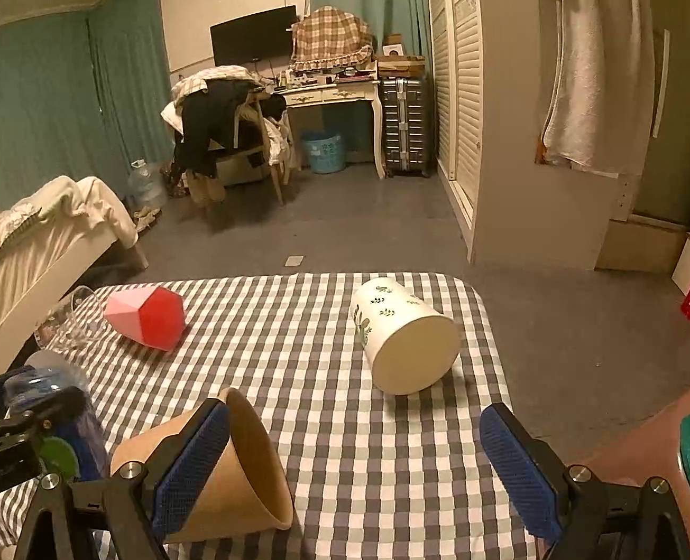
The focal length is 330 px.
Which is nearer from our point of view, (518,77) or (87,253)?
(518,77)

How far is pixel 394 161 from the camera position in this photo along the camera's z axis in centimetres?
216.3

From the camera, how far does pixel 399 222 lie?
1.653 m

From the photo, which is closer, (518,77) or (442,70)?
(518,77)

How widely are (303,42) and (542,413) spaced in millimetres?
2613

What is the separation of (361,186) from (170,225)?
4.426 ft

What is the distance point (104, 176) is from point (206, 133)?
2303 millimetres

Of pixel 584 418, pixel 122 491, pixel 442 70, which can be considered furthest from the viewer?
pixel 442 70

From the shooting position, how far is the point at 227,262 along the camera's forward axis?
1499 millimetres

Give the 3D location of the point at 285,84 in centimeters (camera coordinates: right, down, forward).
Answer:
(-43.9, -144.1, 205.7)

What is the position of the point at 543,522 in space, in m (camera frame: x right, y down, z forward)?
(0.048, 0.057, 0.051)

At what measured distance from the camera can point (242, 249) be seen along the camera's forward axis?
1590 millimetres

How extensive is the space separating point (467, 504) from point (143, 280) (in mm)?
1745

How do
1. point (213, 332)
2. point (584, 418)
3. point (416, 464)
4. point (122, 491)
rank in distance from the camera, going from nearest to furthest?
point (122, 491)
point (416, 464)
point (213, 332)
point (584, 418)

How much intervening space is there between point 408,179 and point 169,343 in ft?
6.904

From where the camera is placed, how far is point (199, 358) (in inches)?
11.50

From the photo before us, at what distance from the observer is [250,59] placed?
83.88 inches

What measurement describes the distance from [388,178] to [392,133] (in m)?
0.327

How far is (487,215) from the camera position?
1.116 metres

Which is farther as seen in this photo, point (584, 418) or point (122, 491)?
point (584, 418)

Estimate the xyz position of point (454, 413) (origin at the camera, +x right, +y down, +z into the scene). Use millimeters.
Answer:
(82, 99, 219)

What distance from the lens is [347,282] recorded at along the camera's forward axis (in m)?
0.367

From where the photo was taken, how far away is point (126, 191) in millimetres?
2331
